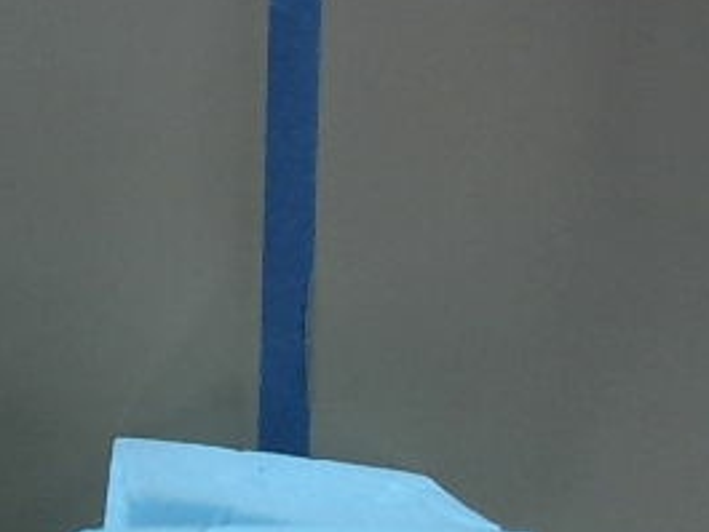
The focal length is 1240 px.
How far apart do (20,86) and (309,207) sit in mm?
59

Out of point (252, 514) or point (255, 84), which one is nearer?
point (252, 514)

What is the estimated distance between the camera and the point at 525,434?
248 mm

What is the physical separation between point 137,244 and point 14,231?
0.076 ft

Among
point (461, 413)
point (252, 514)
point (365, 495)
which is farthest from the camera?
point (461, 413)

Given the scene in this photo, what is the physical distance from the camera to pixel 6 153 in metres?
0.228

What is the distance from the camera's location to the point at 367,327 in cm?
24.2

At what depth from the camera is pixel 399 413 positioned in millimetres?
243

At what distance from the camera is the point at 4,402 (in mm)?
229

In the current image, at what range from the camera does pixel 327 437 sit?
0.241 meters

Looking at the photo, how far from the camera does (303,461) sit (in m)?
0.234

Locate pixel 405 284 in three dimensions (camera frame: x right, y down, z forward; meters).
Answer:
(0.010, 0.004, 0.243)

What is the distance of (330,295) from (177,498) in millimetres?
60

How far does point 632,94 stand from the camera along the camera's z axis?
251 millimetres

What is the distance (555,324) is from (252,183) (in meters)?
0.066

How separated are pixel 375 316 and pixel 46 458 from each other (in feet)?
0.226

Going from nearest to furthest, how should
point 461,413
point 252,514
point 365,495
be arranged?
point 252,514, point 365,495, point 461,413

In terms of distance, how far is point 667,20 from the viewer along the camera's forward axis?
252 millimetres

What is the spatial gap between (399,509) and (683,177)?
8.7 centimetres

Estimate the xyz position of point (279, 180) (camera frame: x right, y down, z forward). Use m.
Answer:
(-0.014, -0.016, 0.238)

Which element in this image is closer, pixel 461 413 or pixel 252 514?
pixel 252 514

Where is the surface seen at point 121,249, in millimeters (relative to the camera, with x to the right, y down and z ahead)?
(-44, -3, 233)
